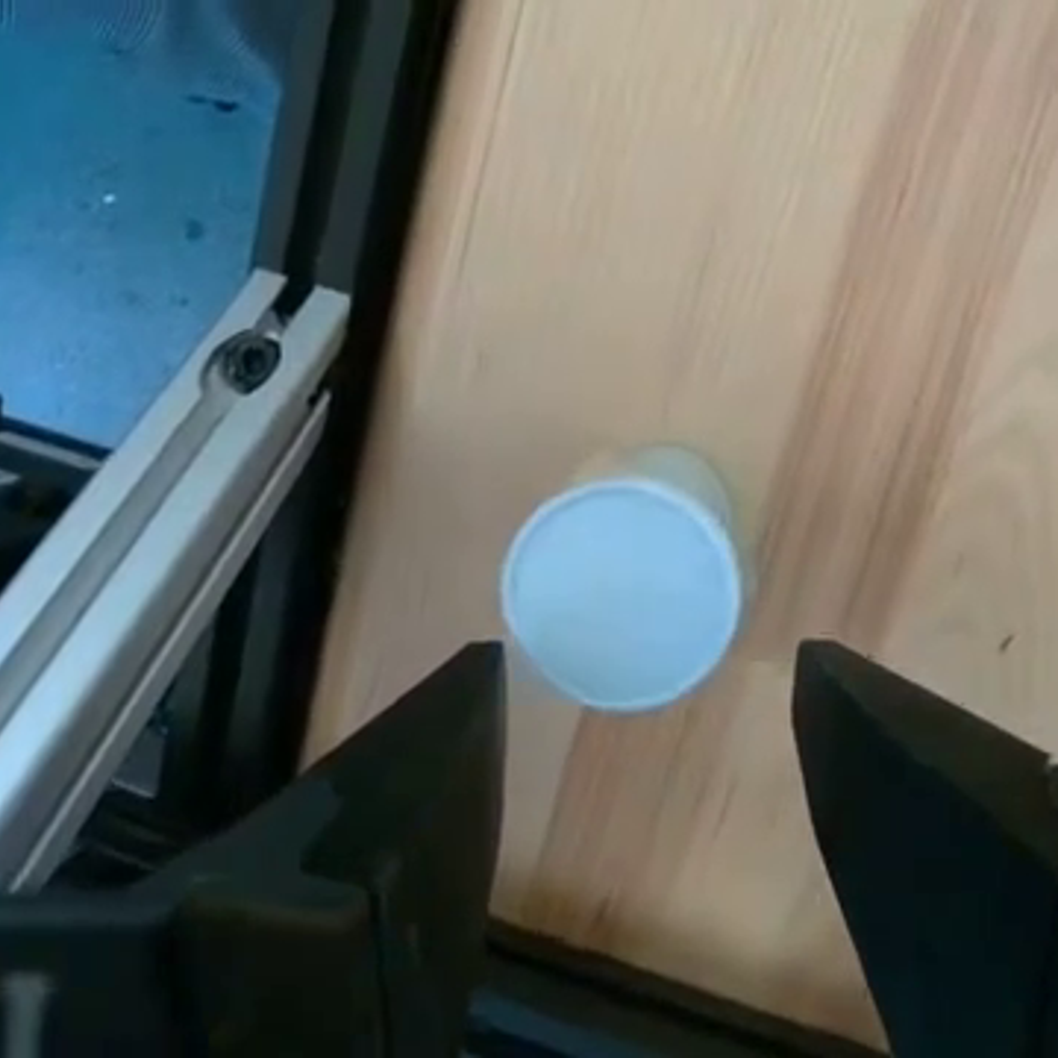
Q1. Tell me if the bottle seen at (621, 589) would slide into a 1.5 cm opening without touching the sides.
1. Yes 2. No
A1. 2.

